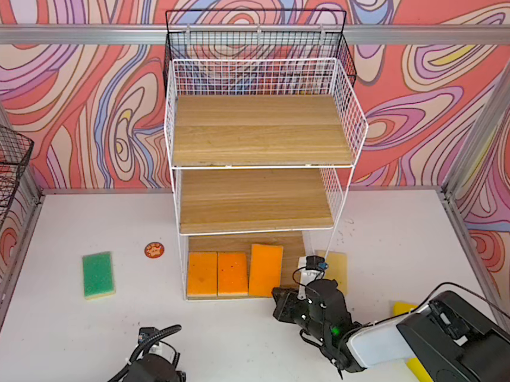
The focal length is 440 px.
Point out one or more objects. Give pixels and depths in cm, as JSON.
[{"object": "white wire wooden shelf rack", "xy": [264, 152], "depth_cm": 71.7}, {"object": "green sponge", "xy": [98, 280], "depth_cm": 102.2}]
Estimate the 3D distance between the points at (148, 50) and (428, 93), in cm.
67.8
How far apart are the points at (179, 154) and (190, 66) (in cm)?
38.8
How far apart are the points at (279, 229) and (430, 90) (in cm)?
56.8
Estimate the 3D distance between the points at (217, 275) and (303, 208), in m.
0.276
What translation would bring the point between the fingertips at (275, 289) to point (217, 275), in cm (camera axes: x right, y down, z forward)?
-13.2, -2.7, 3.5
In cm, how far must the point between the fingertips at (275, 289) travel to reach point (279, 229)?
20.1
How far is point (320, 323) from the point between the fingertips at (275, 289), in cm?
21.1
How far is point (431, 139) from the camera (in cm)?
117.1
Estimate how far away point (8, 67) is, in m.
0.984
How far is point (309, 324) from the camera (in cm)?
83.1
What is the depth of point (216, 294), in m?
0.993
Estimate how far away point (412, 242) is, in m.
1.130
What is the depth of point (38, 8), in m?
0.902
